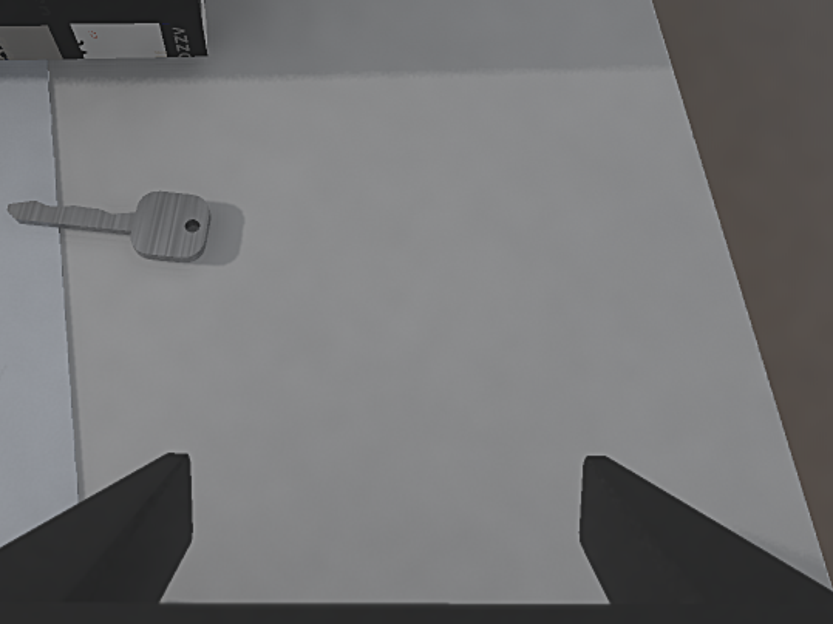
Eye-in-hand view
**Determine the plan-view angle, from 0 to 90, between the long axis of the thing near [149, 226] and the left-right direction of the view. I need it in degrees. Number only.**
2

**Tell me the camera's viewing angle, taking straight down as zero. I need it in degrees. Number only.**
22

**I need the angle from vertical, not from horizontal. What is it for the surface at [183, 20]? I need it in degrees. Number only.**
0

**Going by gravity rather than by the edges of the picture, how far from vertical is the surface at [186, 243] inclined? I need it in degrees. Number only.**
90

